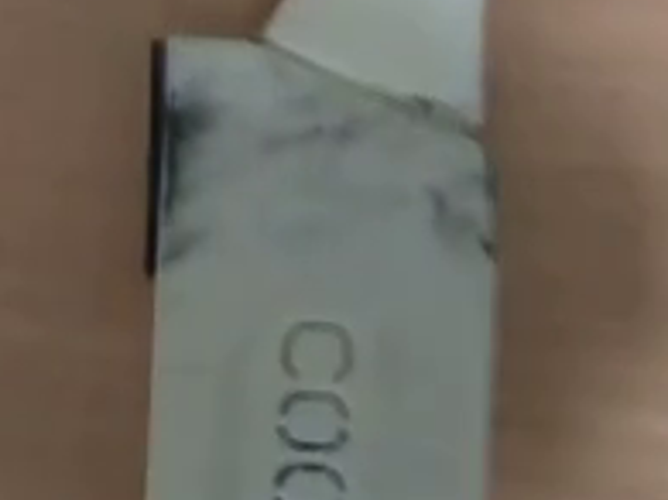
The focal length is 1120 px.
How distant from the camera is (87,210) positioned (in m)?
0.14

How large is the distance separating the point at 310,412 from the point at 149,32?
5.3 centimetres

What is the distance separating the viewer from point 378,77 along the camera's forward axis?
0.14 m

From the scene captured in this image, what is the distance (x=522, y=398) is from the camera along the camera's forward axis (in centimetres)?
15.3

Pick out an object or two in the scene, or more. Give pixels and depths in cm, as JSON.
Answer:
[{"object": "white knife", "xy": [337, 412], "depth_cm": 13.4}]

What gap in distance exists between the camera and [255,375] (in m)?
0.13

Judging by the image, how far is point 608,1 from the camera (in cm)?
15.7

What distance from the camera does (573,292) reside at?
0.509 feet

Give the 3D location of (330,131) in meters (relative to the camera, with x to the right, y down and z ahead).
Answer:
(-0.001, -0.014, 0.139)

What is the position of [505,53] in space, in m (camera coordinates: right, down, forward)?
(0.022, -0.026, 0.156)

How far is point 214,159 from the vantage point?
0.446 feet

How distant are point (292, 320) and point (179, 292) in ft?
0.05

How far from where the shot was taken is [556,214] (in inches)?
6.12

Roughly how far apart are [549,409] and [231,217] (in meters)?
0.05
